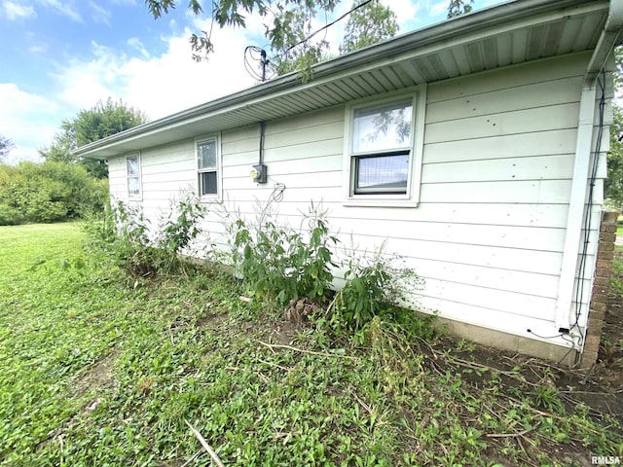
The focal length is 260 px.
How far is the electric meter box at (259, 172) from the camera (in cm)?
394.3
